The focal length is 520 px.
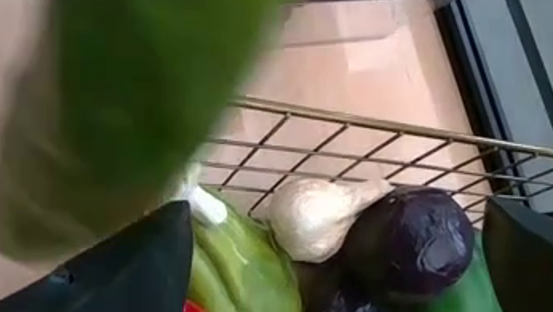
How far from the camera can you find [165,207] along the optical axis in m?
0.102

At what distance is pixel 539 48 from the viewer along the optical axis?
5.843ft

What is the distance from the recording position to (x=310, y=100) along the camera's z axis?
368mm

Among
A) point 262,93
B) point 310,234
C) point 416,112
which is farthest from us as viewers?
point 416,112

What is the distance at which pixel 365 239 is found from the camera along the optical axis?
278 millimetres

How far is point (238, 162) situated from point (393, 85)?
0.475 feet

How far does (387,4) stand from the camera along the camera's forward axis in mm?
418

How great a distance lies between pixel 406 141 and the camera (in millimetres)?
393

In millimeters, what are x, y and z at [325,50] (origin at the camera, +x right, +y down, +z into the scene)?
(36, -78, 383)

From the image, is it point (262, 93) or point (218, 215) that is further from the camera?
point (262, 93)

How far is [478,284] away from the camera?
0.306 metres

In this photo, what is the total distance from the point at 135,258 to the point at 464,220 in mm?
229

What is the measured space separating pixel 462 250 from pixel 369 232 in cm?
4.7

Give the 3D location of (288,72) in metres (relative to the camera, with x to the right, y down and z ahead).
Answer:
(0.008, -0.059, 0.366)

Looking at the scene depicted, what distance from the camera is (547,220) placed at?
0.091 m

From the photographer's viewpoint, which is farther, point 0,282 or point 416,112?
point 416,112

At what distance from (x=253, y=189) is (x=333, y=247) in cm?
7.5

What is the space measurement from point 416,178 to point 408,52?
103 mm

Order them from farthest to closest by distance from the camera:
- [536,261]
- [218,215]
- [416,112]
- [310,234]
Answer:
[416,112]
[310,234]
[218,215]
[536,261]

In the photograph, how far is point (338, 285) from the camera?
295 mm

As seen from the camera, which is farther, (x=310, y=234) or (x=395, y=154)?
(x=395, y=154)

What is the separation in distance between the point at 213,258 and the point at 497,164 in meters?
0.261

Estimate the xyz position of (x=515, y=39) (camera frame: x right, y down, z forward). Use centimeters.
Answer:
(81.8, -40.0, 175.3)
